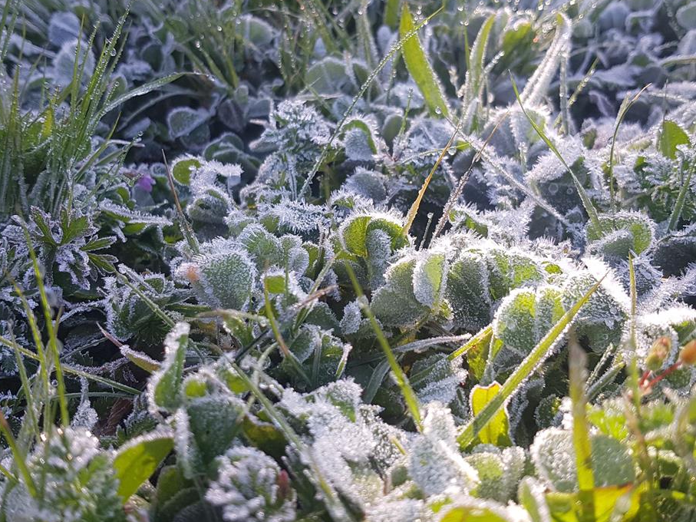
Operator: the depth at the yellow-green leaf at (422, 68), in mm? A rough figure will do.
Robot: 375 mm
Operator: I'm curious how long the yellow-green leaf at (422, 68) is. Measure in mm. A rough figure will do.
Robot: 44 mm
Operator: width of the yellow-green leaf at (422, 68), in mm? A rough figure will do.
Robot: 9 mm
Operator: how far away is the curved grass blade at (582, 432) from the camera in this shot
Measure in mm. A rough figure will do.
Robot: 216 mm
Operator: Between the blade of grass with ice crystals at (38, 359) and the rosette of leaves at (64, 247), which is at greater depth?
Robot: The rosette of leaves
